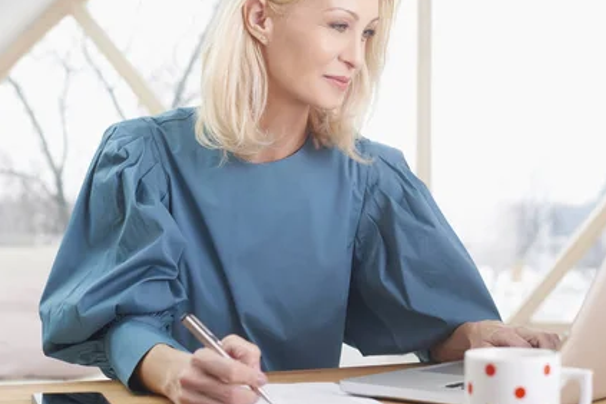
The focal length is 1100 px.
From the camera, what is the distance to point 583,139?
468 centimetres

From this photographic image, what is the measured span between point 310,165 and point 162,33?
8.88 ft

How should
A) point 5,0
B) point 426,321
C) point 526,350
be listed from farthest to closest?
point 5,0 → point 426,321 → point 526,350

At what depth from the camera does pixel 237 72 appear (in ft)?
6.55

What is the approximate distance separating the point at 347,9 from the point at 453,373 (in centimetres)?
71

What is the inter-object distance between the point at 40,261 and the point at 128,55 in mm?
1396

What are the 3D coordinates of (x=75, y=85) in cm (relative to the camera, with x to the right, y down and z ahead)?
(-94, -48, 457)

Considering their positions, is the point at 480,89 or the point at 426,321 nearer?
the point at 426,321

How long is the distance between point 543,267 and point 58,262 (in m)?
3.34

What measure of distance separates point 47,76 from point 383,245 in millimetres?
2855

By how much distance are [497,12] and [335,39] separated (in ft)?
9.30

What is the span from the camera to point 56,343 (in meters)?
1.68

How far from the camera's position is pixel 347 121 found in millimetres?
2077

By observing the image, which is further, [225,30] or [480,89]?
[480,89]

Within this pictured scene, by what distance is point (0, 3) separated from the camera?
171 inches

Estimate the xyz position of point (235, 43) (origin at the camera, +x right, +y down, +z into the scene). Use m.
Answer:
(-0.12, -0.29, 2.00)

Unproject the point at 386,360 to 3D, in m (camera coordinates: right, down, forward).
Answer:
(0.35, 0.66, 4.59)

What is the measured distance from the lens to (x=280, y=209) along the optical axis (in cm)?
198

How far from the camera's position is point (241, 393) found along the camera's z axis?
1.27 meters

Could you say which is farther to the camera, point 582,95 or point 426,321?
point 582,95

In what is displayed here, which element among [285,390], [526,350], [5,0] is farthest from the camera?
[5,0]

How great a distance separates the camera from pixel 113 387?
1.57 m

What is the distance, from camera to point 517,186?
4700 millimetres
